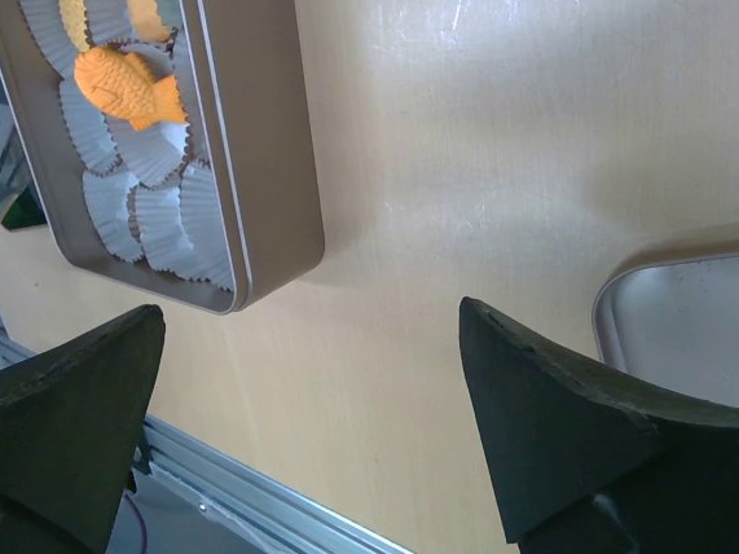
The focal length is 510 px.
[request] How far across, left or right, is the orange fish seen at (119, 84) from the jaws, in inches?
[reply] Left: 4.0in
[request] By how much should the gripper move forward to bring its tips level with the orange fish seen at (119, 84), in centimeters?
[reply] 15.5cm
